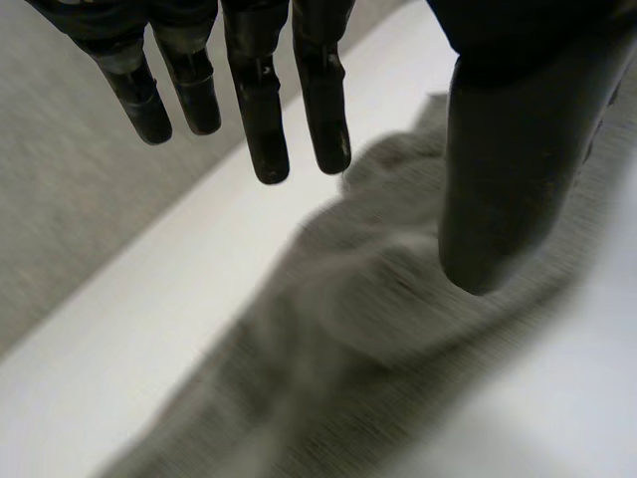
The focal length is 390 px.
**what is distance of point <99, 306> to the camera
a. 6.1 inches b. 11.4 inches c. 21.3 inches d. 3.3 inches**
c

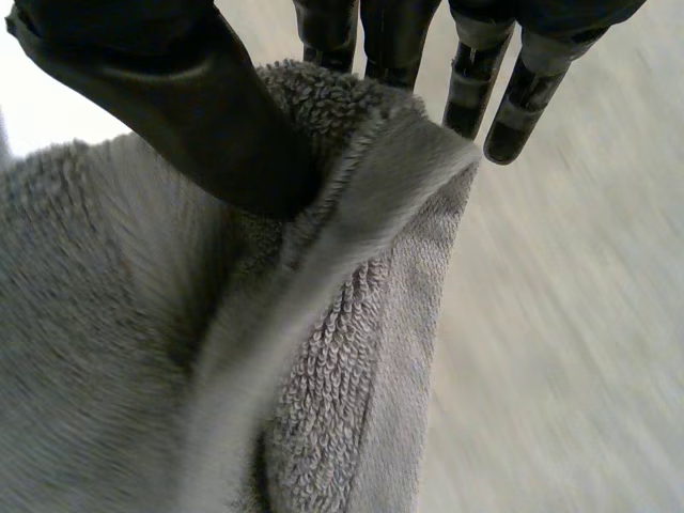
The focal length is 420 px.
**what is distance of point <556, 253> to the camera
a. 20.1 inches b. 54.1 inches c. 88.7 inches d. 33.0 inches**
a

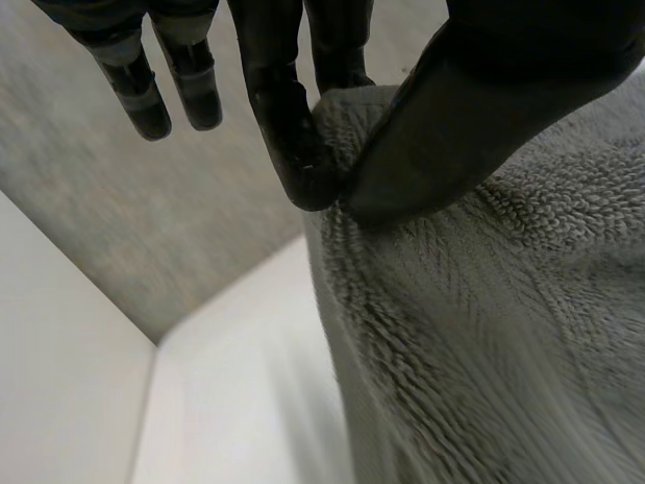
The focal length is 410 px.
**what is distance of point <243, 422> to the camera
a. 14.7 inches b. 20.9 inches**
a

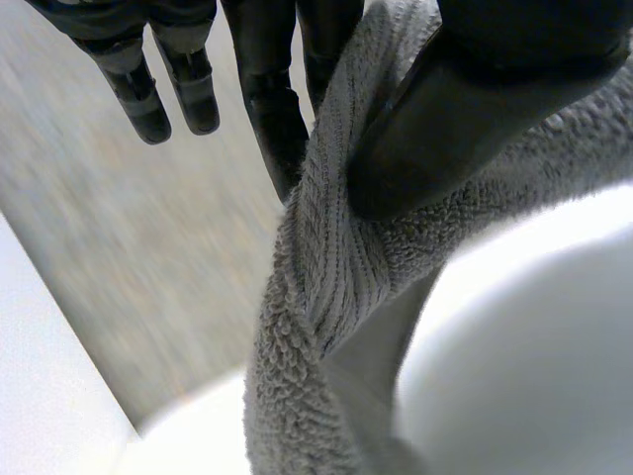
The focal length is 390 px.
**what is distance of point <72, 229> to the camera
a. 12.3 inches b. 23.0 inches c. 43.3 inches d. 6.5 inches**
b

